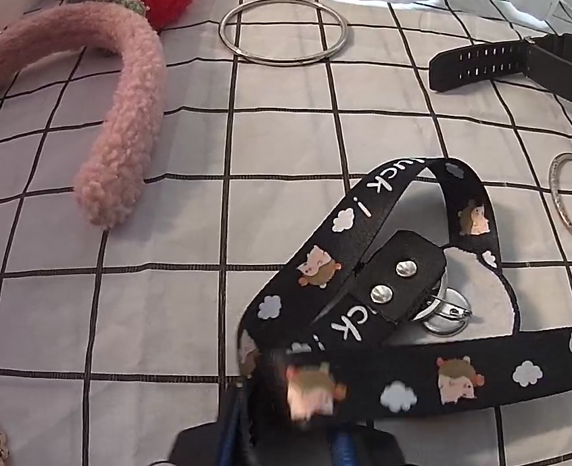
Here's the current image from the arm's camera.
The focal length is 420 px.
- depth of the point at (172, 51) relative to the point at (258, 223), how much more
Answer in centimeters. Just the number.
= 5.5
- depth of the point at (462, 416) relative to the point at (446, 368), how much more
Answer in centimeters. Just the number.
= 2.5
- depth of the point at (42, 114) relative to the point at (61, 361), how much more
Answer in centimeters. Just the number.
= 6.2
